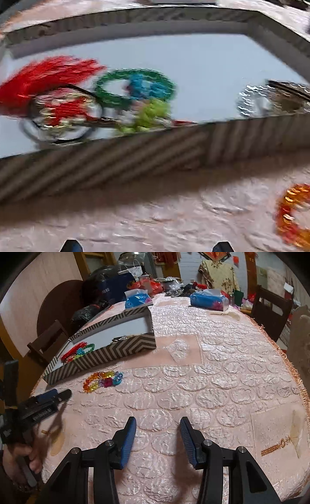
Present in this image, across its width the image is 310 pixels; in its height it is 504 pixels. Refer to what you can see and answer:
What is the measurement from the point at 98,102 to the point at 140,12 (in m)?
0.162

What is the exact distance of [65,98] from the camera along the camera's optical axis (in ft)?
0.685

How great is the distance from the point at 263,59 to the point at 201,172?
19.6 centimetres

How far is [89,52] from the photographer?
0.942ft

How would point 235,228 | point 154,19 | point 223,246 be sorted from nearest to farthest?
1. point 223,246
2. point 235,228
3. point 154,19

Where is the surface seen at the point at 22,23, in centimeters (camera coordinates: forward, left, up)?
(42.0, 23.1, 19.7)

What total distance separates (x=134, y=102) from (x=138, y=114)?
0.012 meters

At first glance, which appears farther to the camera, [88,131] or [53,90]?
[53,90]

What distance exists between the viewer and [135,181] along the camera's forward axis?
152 millimetres

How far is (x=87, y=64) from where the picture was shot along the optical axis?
26.0cm

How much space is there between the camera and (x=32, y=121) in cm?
18.9

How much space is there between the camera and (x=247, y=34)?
35.0 centimetres

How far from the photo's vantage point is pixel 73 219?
0.132 metres

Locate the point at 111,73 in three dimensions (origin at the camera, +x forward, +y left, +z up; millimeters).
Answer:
(241, 39, 48)

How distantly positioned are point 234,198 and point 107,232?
2.87 inches

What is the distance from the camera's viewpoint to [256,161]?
0.547 feet

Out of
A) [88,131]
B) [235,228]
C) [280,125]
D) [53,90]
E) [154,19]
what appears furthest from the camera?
[154,19]

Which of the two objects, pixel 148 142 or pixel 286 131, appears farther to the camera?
pixel 286 131

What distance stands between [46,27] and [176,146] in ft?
0.790

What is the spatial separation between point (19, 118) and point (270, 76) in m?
0.239

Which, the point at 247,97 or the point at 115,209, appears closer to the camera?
the point at 115,209

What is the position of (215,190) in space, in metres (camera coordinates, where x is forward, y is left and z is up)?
(0.149, -0.035, -0.036)

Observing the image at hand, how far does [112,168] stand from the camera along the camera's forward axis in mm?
140
